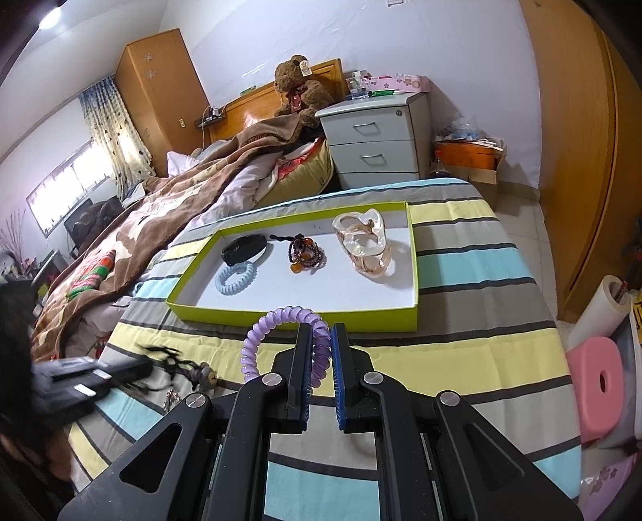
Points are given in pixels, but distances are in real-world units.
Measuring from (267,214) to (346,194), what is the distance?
0.140 metres

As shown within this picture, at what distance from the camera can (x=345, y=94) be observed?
1099 mm

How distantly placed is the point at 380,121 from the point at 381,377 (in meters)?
0.965

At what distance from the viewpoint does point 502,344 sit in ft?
0.475

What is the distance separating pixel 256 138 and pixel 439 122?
0.944 m

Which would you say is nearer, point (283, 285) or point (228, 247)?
point (283, 285)

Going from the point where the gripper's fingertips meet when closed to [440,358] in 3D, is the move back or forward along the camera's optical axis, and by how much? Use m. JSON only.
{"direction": "forward", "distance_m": 0.030}

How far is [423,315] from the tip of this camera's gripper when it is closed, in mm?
106

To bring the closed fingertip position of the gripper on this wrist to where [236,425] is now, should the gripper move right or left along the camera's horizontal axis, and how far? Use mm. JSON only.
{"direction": "left", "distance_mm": 24}

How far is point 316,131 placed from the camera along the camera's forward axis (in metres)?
1.058

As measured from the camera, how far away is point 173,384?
0.682 ft

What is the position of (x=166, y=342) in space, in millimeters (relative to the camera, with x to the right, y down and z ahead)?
(-189, 91, 255)

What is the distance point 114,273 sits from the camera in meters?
0.621

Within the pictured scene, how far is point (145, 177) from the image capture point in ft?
6.932

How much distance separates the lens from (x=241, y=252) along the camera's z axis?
304 mm

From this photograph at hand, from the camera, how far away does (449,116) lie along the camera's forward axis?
3.169ft

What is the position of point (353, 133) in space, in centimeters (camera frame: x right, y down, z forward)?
(13.9, -55.6, 89.9)

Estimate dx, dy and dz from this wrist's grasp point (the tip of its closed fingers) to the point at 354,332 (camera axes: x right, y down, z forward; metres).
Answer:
(0.028, 0.017, 0.071)

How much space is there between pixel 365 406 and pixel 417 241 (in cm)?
22.4

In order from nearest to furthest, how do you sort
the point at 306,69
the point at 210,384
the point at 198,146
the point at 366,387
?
the point at 366,387 < the point at 210,384 < the point at 306,69 < the point at 198,146

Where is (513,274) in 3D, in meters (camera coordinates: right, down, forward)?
(0.186, 0.005, 0.183)

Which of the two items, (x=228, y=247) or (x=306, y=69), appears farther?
(x=306, y=69)

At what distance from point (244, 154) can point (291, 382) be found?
1.034m

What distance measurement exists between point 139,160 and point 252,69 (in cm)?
161.4

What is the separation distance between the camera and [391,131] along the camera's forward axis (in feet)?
2.661

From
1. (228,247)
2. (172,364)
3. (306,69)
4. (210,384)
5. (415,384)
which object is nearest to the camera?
(415,384)

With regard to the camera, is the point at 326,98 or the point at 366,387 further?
the point at 326,98
